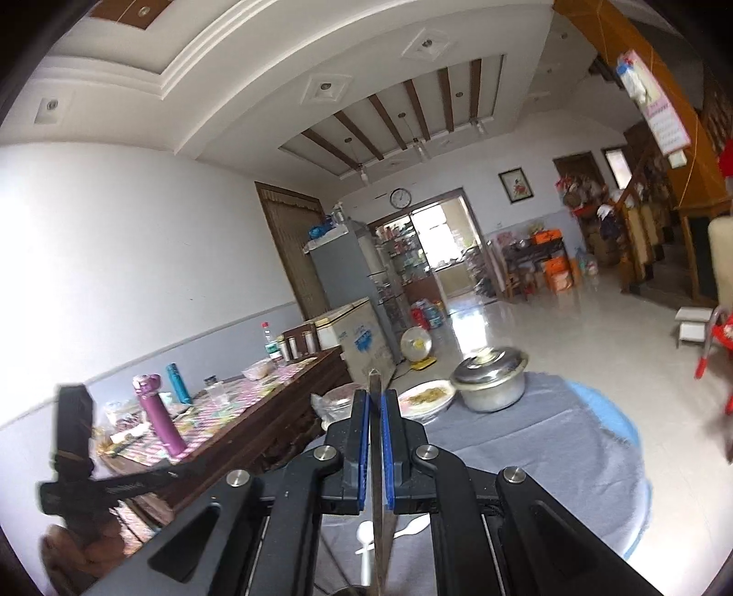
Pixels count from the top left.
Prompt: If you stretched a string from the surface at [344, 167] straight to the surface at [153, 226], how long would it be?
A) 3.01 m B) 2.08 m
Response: A

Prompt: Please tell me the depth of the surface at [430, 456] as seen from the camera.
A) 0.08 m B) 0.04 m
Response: A

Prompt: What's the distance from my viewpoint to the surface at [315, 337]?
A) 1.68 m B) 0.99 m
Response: A

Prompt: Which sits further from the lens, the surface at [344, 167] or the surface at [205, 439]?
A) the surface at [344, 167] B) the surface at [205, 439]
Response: A

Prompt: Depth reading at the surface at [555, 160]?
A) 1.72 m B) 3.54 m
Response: B

